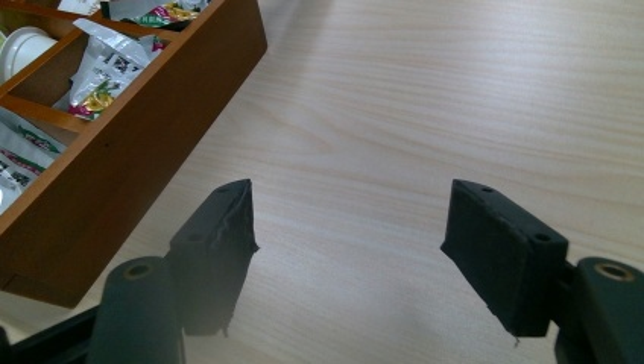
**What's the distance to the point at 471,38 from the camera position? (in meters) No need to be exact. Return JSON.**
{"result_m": 0.23}

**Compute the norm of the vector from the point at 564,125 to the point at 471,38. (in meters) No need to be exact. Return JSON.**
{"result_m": 0.09}

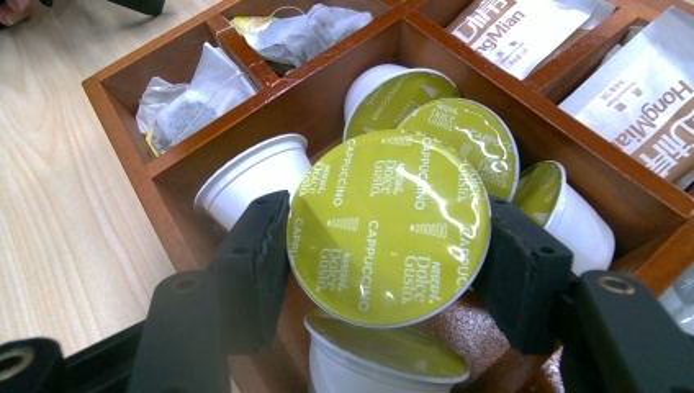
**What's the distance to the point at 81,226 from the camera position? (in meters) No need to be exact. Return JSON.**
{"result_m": 0.18}

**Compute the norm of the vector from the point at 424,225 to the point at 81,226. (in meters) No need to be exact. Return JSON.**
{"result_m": 0.19}

